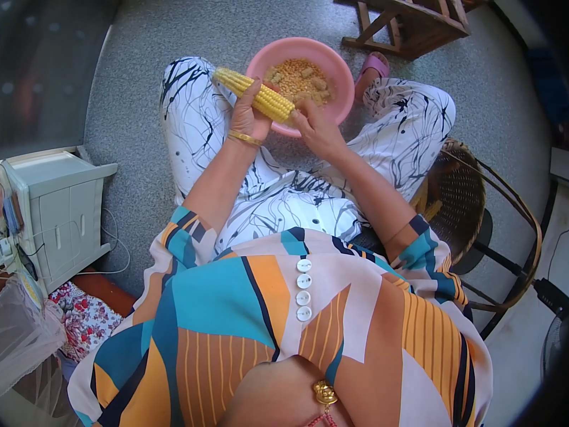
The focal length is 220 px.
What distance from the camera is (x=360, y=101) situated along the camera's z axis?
0.65 meters

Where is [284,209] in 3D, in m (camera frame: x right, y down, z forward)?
(0.000, -0.005, 0.299)

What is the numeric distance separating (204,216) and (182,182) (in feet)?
0.27

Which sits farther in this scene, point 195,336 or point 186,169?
point 186,169

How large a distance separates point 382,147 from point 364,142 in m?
0.04

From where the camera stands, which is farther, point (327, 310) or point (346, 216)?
point (346, 216)

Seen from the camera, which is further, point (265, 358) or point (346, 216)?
point (346, 216)

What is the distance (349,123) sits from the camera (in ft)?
2.29

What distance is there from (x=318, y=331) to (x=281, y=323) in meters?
0.03

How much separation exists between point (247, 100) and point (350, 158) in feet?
0.60

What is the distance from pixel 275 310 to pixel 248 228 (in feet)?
0.47

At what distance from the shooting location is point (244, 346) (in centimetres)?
15.1

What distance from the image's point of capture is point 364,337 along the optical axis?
156 mm

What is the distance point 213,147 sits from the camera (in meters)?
0.33

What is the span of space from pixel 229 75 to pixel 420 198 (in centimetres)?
70.5

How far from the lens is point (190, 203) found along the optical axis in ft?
0.97

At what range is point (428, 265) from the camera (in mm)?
251

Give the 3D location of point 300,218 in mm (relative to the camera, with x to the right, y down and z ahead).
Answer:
(21, 7, 289)

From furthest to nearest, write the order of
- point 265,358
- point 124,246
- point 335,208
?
point 124,246
point 335,208
point 265,358

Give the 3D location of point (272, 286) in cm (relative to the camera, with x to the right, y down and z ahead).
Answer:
(-1.0, 6.2, 18.0)

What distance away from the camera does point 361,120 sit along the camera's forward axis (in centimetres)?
69.5

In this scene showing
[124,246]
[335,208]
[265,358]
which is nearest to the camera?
[265,358]

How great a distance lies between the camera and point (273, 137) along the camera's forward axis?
708 mm
